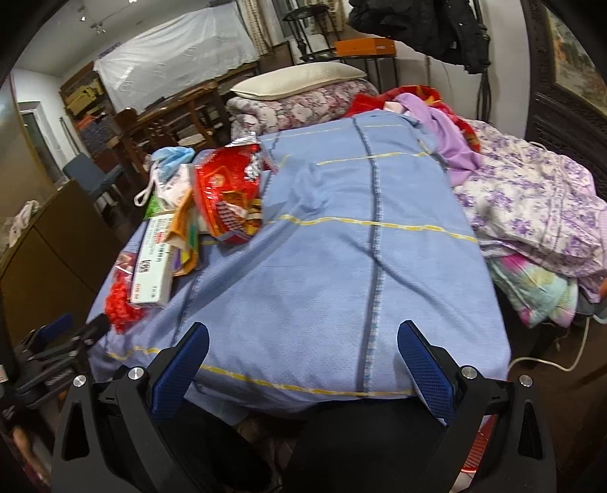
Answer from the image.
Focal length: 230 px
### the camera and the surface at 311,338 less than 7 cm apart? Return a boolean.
false

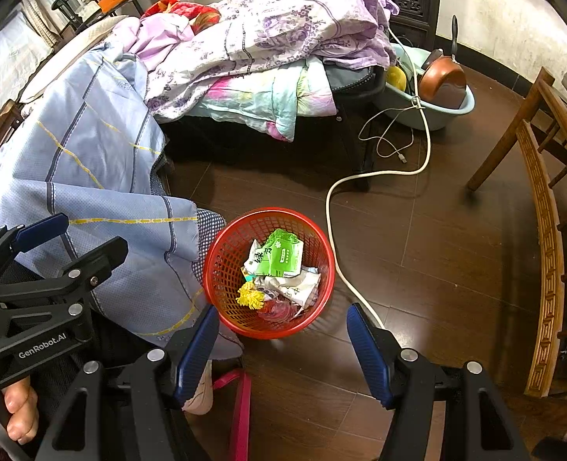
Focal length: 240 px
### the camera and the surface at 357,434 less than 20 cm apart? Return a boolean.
false

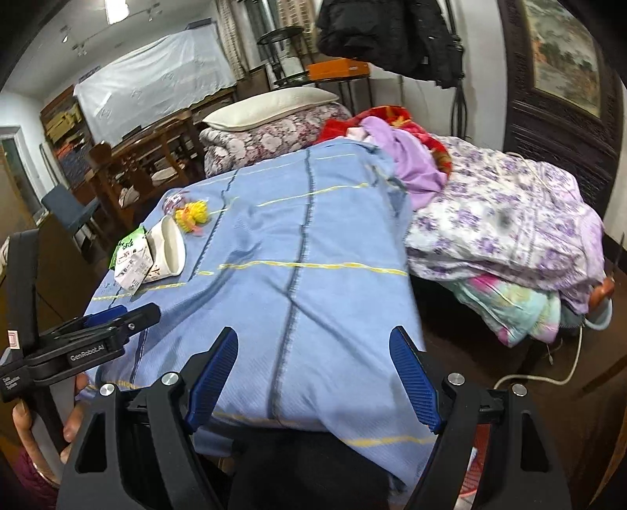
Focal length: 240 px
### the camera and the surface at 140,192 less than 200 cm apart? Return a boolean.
true

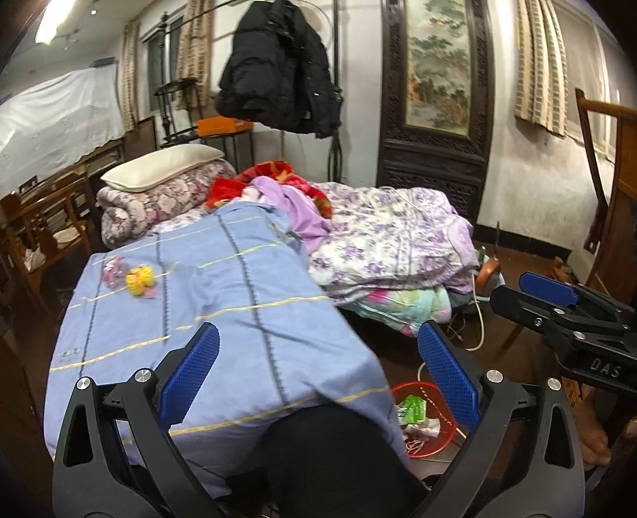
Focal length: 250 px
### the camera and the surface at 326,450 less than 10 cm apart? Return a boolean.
false

